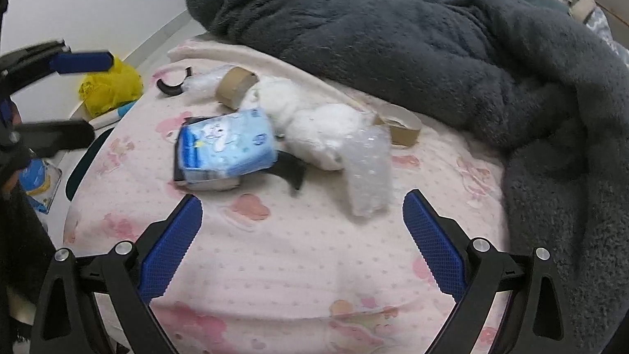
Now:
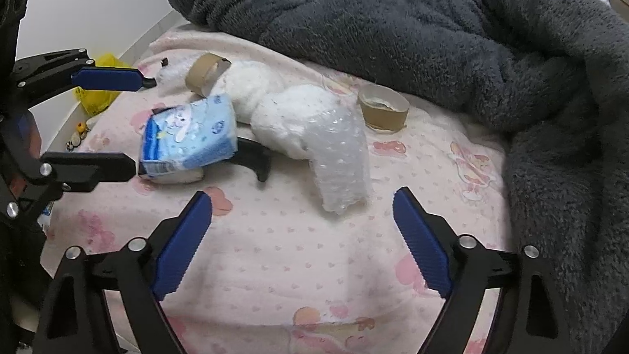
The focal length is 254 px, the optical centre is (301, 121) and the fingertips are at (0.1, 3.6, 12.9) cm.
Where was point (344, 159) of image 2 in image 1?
[375, 170]
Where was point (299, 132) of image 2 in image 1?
[335, 146]
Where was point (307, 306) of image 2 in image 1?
[340, 299]
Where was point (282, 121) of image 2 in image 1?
[319, 136]
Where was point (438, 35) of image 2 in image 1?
[448, 61]
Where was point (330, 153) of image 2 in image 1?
[364, 165]
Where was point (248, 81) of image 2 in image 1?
[280, 97]
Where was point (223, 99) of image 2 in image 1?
[261, 113]
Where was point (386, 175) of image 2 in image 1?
[403, 185]
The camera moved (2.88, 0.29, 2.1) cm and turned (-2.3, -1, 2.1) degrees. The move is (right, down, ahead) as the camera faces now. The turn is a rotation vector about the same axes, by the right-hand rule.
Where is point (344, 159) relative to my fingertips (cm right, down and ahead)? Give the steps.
Same point in image 1: (375, 170)
Lens distortion: too large to triangulate
Estimated depth ≈ 14.5 cm
Right of the camera = (x − centre x) × depth ÷ focal length = (344 − 301) × 14.5 ÷ 254 = 2.5 cm
Down from the camera = (y − centre y) × depth ÷ focal length = (159 − 121) × 14.5 ÷ 254 = 2.2 cm
From the fingertips = (right, down, depth) − fingertips = (2.5, 2.2, 14.5) − (0.1, 3.6, 12.9) = (2.4, -1.4, 1.6) cm
Would closing now pinch that exact spot? no
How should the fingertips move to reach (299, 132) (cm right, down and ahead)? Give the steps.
Same point in image 1: (335, 146)
Lens distortion: small
With the camera's turn undone = (335, 146) rotated by (2.3, 1, -2.1) degrees = (340, 134)
Disparity in x = 340 − 299 = 41 px
Pixels from centre = 340 − 301 = 39 px
Depth = (focal length × move right − pixels from centre × move ahead) ÷ disparity = (254 × 2.88 − 39 × 2.1) ÷ 41 = (731.52 − 81.9) ÷ 41 = 649.62 ÷ 41 = 15.8 cm
Right of the camera = (x − centre x) × depth ÷ focal length = (299 − 301) × 15.8 ÷ 254 = -0.1 cm
Down from the camera = (y − centre y) × depth ÷ focal length = (132 − 121) × 15.8 ÷ 254 = 0.7 cm
From the fingertips = (right, down, depth) − fingertips = (-0.1, 0.7, 15.8) − (0.1, 3.6, 12.9) = (-0.2, -2.9, 2.9) cm
Would closing now pinch that exact spot? no
